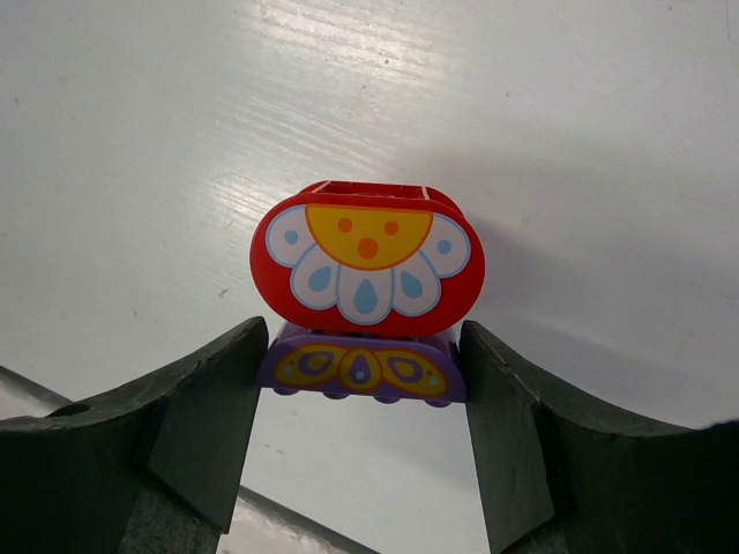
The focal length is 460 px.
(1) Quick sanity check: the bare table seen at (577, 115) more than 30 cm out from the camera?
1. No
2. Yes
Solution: 1. No
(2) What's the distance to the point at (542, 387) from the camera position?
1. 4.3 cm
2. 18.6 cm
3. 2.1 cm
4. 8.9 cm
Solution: 4. 8.9 cm
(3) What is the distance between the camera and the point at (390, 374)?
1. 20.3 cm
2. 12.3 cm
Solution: 2. 12.3 cm
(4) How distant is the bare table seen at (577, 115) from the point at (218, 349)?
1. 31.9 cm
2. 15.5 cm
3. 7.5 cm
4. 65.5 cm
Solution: 2. 15.5 cm
